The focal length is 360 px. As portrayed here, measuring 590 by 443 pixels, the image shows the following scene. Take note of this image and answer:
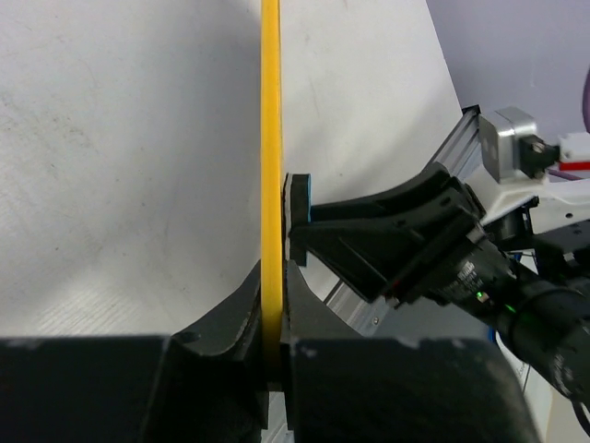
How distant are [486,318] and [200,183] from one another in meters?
0.252

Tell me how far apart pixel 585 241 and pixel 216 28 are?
1.129 ft

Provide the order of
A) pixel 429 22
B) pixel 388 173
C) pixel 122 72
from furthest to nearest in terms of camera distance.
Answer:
pixel 429 22 → pixel 388 173 → pixel 122 72

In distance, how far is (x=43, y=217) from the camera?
227 millimetres

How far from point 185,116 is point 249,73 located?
8.6 cm

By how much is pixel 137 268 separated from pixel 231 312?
200mm

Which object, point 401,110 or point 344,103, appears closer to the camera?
point 344,103

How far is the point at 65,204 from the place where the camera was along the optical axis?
23.6 centimetres

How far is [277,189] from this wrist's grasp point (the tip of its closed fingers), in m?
0.046

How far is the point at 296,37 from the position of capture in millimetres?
387

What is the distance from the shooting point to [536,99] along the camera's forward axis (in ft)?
2.068

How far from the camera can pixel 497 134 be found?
225 millimetres

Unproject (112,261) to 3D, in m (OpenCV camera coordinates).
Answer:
(-0.127, 0.025, 0.254)

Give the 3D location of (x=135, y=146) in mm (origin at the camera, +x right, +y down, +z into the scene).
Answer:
(-117, -59, 268)

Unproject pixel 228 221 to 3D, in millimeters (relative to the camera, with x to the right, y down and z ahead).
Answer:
(-57, -4, 319)

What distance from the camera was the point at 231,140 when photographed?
32.6 cm

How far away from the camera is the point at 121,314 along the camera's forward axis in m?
0.256

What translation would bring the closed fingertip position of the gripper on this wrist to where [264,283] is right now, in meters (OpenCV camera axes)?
(-0.003, -0.001, -0.048)

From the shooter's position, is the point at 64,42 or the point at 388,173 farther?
the point at 388,173

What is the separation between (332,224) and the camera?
268 mm

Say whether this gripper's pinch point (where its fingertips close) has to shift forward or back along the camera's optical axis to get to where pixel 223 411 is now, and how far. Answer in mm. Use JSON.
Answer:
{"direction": "back", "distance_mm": 92}

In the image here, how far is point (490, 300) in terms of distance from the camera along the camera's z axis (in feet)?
0.874

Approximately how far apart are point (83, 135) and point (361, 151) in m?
0.313

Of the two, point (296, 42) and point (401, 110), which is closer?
point (296, 42)

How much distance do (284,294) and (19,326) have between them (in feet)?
0.665

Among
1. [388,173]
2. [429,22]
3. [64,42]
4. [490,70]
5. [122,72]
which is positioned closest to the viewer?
[64,42]

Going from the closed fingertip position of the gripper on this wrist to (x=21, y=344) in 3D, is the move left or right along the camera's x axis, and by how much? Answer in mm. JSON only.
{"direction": "left", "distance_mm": 21}
